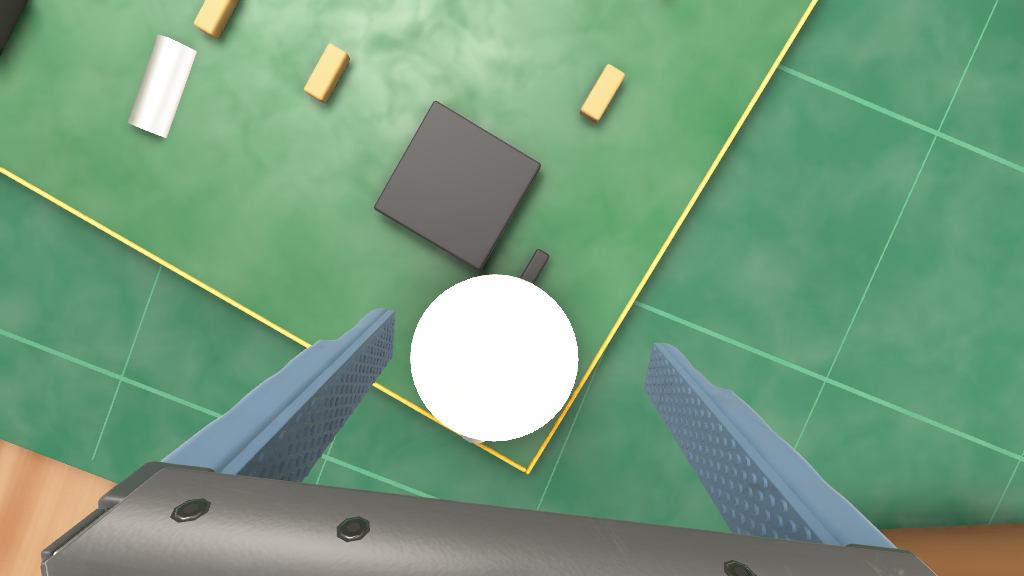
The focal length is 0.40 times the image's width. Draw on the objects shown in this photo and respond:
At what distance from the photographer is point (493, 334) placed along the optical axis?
0.258 meters

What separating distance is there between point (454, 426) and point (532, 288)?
95mm

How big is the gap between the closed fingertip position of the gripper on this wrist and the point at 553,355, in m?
0.058

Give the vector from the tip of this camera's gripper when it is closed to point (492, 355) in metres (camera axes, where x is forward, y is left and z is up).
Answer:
(0.053, 0.016, -0.011)

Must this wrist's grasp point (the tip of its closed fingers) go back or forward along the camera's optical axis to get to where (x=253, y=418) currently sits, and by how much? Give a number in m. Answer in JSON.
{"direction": "back", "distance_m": 0.100}

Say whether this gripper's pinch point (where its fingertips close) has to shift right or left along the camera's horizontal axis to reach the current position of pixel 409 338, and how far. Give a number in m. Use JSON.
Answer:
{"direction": "left", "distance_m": 0.074}

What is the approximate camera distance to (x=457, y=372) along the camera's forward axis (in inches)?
10.22

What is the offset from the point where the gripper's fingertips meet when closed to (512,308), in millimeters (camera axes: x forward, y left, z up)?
(51, 4, 17)

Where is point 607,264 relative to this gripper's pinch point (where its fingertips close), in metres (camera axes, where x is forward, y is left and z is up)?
(0.087, -0.060, 0.045)

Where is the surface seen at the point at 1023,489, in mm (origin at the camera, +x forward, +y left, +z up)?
(315, -371, -146)

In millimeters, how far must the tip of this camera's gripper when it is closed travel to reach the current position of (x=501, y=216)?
106

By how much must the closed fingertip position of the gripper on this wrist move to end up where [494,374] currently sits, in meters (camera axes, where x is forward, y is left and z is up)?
(0.054, 0.015, -0.022)

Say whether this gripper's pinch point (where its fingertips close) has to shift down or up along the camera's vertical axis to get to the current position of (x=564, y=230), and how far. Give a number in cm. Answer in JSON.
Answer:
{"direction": "up", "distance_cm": 6.8}

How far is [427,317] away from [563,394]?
9.3cm

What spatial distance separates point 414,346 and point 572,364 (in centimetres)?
9.5

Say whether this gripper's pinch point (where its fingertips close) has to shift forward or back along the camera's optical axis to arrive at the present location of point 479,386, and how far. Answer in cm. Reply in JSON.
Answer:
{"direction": "forward", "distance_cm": 5.4}

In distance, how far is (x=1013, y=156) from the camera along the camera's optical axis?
301 mm

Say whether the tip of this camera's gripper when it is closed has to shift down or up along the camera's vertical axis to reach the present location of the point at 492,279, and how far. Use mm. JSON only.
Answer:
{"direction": "up", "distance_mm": 34}

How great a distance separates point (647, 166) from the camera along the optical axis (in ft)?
0.950

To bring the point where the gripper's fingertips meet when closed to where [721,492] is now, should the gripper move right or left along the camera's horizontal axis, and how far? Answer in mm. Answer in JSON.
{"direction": "right", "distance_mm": 58}
